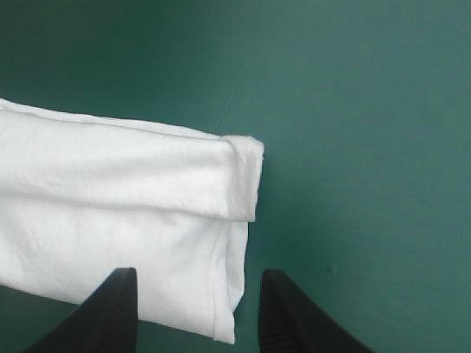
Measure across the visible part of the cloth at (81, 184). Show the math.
Physical size ~ 12.0 cm
Edges: (63, 299), (92, 116)
Apparent size = sqrt((92 - 63)**2 + (299 - 116)**2) = 185 px
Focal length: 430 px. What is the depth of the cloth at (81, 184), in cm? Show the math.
Depth = focal length * physical size / apparent size = 430 * 12.0 / 185 = 27.9 cm
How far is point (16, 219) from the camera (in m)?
0.28
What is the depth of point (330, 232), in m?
0.25
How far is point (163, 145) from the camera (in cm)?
25.1
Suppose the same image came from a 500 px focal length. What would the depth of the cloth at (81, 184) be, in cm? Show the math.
Depth = focal length * physical size / apparent size = 500 * 12.0 / 185 = 32.4 cm
